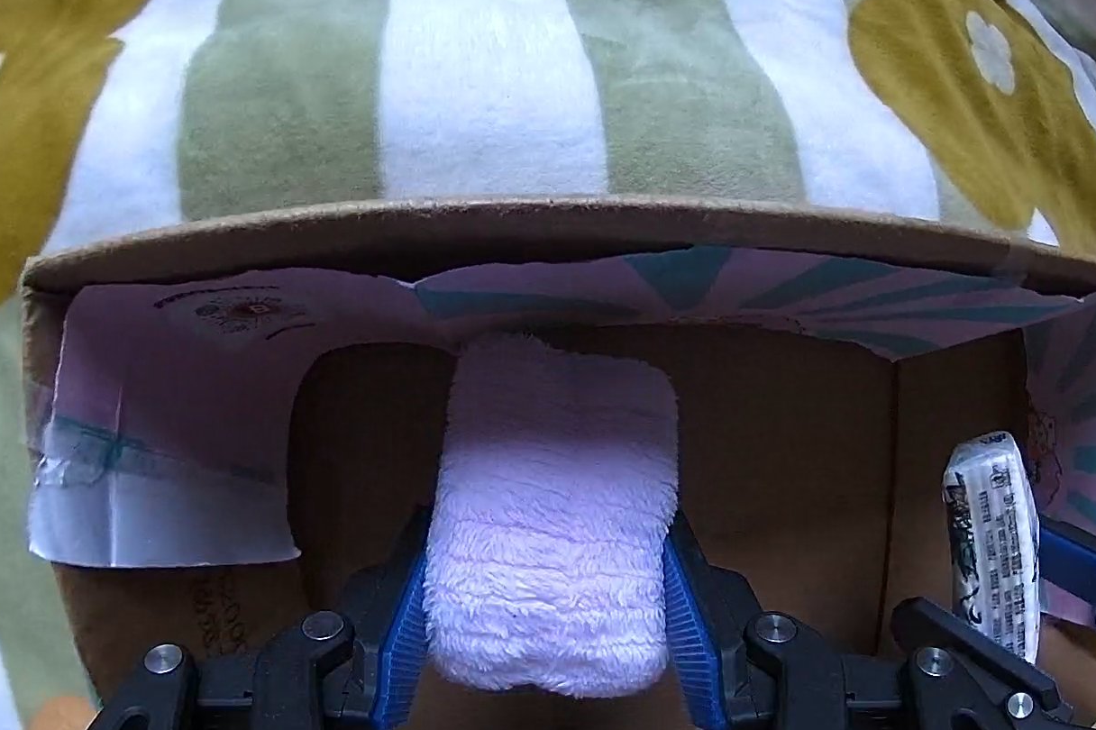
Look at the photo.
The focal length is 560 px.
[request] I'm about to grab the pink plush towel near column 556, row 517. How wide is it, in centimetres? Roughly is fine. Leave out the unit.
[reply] 5
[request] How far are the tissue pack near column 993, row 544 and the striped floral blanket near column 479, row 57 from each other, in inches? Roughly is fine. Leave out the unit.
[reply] 8
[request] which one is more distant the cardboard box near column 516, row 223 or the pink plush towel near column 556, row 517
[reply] pink plush towel
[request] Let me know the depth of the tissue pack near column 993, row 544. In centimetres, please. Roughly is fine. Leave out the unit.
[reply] 10
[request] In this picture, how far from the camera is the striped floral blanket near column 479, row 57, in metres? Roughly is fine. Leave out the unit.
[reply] 0.16
